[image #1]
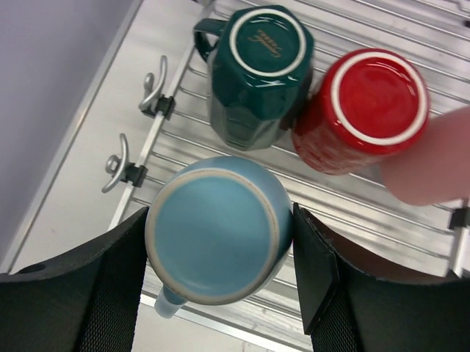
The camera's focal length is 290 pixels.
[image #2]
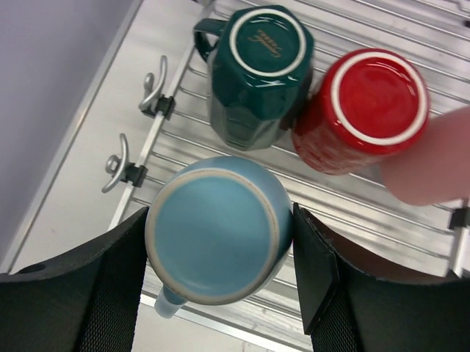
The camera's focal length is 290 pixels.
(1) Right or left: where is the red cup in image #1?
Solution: Right.
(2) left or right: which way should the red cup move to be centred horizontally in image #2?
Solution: Left.
